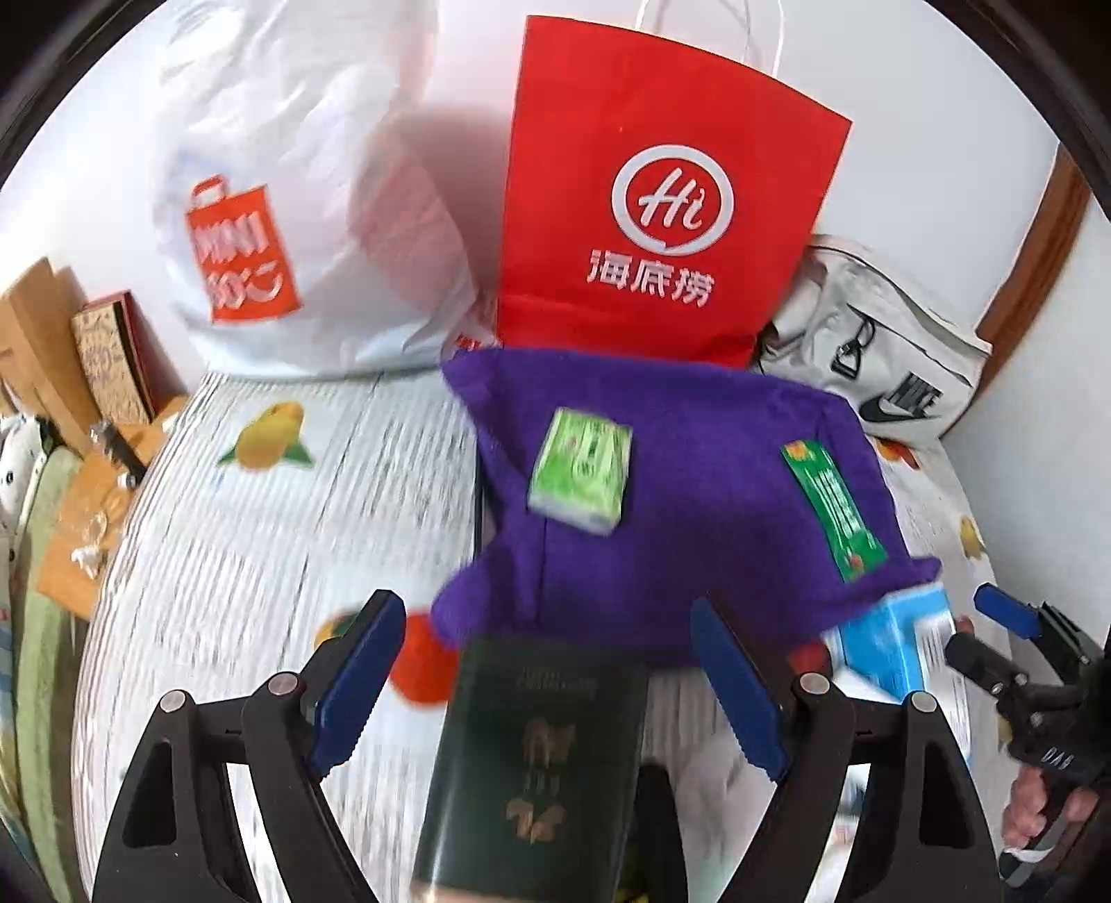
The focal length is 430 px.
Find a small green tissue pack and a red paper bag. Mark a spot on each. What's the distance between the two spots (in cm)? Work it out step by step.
Small green tissue pack: at (581, 471), depth ≈ 24.5 cm
Red paper bag: at (660, 202), depth ≈ 23.6 cm
Difference across the image ≈ 19.1 cm
Depth difference = 24.5 - 23.6 = 0.9 cm
Distance = √(difference across the image² + depth difference²) = √(19.1² + 0.9²) = 19.1 cm
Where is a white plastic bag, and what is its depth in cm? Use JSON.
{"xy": [291, 208], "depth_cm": 15.9}
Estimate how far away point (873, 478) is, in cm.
29.1
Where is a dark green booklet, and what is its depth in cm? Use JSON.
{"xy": [535, 764], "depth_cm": 13.2}
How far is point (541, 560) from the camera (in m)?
0.24
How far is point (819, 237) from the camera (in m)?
0.28
